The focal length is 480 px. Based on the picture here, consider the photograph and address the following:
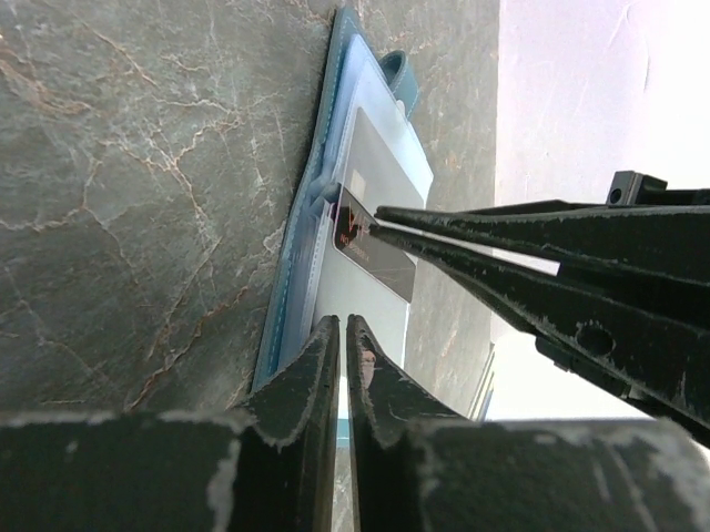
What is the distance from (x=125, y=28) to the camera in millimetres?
95

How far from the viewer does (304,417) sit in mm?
74

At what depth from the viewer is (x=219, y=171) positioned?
0.123 meters

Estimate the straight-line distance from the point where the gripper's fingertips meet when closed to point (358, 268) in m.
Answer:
0.044

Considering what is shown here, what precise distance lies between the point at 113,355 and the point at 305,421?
0.161 feet

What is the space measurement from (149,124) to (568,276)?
119 mm

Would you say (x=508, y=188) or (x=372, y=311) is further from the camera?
(x=508, y=188)

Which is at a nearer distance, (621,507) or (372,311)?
(621,507)

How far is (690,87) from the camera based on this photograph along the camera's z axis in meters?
0.547

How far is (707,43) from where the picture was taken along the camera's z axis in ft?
1.748

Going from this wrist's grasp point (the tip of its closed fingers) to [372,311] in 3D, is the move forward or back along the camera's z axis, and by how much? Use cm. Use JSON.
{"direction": "forward", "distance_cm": 5.8}

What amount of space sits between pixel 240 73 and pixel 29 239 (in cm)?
7.2

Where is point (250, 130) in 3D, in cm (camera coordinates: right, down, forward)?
(-3.0, -3.8, 13.4)

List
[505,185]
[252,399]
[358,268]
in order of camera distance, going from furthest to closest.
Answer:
[505,185]
[358,268]
[252,399]

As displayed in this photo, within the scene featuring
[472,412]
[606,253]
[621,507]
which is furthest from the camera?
[472,412]

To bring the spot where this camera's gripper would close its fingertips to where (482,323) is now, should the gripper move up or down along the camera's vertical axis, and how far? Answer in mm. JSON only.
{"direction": "down", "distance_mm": 49}

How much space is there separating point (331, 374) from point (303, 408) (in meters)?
0.026

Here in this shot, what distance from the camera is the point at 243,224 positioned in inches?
5.27

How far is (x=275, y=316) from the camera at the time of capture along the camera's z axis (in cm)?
15.0

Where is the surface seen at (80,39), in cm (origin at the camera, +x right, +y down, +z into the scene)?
(-5.0, -4.1, 8.6)

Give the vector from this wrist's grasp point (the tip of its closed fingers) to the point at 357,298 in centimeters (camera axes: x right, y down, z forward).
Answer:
(0.5, -0.6, 4.3)

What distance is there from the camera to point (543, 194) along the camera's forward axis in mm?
633

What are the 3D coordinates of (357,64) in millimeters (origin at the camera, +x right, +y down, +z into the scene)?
(1, -75, 180)

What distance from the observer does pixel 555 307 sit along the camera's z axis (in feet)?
0.453

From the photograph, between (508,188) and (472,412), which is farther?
(508,188)

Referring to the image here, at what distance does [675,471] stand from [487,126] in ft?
1.756

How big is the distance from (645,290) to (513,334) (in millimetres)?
601
